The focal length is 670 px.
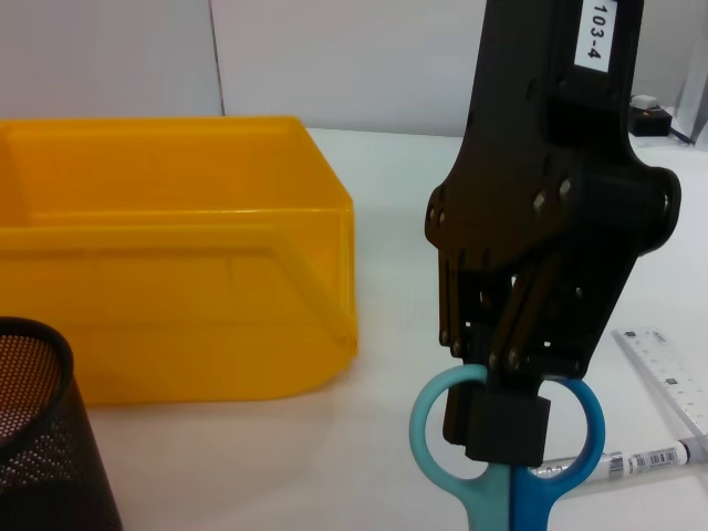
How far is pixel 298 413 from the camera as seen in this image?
372 mm

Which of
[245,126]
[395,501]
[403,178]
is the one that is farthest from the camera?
[403,178]

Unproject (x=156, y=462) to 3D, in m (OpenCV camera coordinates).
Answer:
(-0.096, 0.099, 0.344)

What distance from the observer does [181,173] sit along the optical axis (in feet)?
1.404

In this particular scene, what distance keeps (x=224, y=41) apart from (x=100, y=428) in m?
0.470

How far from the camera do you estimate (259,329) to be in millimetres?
342

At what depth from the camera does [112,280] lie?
0.322 metres

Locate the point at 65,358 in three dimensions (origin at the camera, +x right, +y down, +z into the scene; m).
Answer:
(-0.104, 0.034, 0.252)

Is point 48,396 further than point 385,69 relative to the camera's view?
No

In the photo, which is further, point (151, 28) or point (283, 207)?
point (151, 28)

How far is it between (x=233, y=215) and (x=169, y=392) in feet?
0.425

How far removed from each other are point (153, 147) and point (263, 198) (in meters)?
0.075

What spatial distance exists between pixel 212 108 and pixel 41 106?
195mm

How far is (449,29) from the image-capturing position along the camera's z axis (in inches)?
26.00

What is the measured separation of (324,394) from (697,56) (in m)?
1.921

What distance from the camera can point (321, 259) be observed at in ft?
1.445

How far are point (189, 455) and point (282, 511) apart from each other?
0.202 feet

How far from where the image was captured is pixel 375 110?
2.357 feet

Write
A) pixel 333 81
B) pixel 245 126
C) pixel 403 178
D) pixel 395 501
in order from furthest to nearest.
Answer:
pixel 333 81 → pixel 403 178 → pixel 245 126 → pixel 395 501

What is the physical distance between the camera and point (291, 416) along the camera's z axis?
14.53 inches

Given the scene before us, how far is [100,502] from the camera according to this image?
10.89 inches

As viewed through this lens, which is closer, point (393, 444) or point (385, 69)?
point (393, 444)

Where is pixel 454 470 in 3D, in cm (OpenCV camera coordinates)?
(5.3, 10.0, 33.5)
